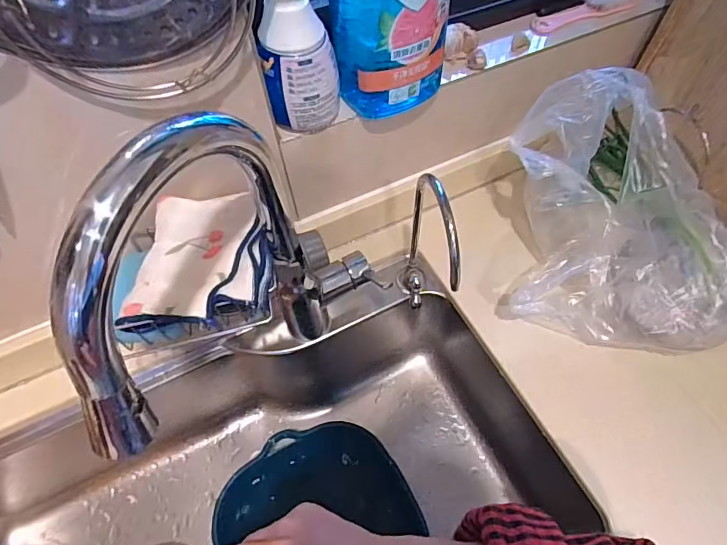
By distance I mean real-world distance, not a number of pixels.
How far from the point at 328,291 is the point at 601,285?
1.044 ft

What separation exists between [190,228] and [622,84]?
1.512 ft

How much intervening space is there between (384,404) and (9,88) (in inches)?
23.31

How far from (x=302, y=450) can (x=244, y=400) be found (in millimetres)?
128

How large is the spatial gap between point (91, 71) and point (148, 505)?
1.912ft

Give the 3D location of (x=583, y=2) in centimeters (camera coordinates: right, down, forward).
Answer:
(29.8, -36.6, 61.2)

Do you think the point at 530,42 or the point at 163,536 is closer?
the point at 530,42

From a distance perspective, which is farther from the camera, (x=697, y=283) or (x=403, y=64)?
(x=697, y=283)

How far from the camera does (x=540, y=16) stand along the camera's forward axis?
23.75 inches

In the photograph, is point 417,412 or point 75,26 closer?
point 75,26

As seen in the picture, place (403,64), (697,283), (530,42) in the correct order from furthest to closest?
(530,42), (697,283), (403,64)

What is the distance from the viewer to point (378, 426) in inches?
28.51

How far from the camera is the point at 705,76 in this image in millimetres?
567

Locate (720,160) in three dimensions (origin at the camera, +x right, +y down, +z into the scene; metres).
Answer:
(0.453, -0.143, 0.562)

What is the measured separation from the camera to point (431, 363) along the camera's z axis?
757mm

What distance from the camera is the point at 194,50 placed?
15.02 inches

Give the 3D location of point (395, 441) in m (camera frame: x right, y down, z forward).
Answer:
(0.049, 0.258, 0.711)

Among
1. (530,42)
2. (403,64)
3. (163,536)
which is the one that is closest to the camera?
(403,64)

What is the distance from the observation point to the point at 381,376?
0.759 m

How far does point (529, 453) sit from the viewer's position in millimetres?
663

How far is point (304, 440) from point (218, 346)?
0.179 m

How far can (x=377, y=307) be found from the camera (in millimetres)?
612

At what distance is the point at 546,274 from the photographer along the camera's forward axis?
49.4 centimetres
